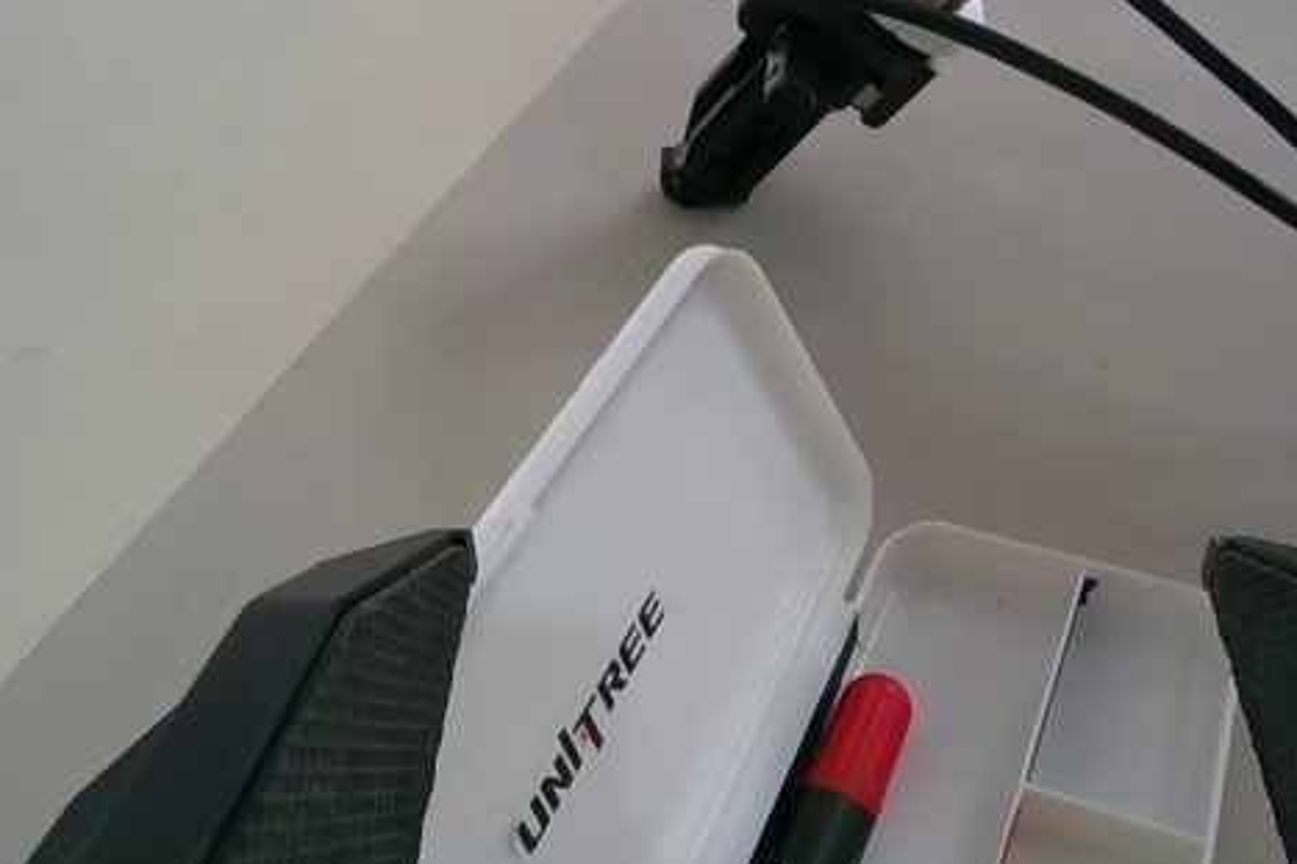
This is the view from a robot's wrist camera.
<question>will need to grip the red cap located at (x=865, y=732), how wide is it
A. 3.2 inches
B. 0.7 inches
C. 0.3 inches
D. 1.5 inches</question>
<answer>B</answer>
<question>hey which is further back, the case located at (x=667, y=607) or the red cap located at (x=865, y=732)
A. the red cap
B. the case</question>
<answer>A</answer>
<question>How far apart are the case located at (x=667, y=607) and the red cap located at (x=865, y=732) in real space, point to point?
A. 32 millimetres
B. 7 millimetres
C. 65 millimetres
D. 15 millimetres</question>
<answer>C</answer>
